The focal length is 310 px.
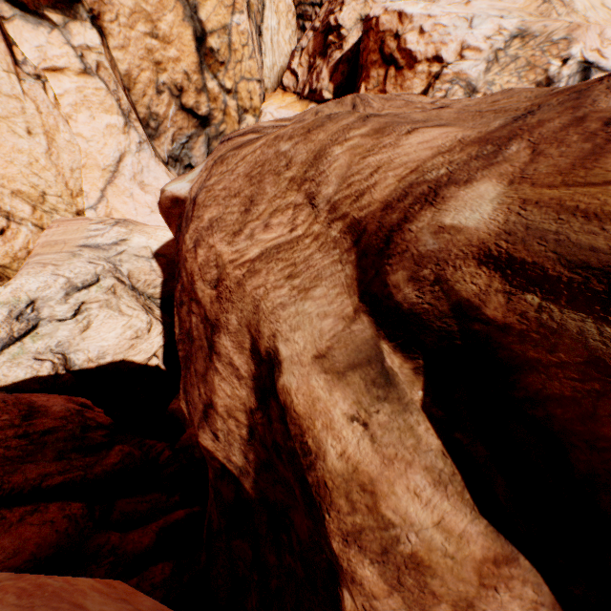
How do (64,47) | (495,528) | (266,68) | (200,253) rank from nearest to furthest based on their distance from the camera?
1. (495,528)
2. (200,253)
3. (64,47)
4. (266,68)

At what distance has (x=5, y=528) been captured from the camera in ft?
22.7

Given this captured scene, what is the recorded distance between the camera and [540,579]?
2965 mm

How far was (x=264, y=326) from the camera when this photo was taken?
4.60m

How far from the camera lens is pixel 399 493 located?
10.7 feet

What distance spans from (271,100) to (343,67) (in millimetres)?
7255

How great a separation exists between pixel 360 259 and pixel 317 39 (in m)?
31.4

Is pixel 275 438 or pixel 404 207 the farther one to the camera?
pixel 275 438

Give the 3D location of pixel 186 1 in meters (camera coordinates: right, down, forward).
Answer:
(-7.47, -19.10, 19.19)

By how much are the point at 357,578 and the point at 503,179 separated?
4922mm

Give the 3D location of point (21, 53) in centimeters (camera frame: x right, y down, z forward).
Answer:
(-1423, -1260, 1530)

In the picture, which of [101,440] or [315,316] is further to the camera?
[101,440]

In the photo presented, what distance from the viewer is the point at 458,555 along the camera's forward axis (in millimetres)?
3053

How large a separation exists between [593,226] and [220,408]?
587 cm

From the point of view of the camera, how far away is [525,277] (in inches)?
111

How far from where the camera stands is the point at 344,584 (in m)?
3.55

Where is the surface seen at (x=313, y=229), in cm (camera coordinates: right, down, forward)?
(13, -124, 499)

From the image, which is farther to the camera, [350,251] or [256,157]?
[256,157]

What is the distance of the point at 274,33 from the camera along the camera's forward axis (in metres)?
30.2

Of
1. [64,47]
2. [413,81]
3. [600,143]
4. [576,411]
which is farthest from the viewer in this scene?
[413,81]

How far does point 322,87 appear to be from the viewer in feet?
85.0

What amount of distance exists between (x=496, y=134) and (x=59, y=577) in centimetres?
723

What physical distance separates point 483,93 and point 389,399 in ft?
75.3
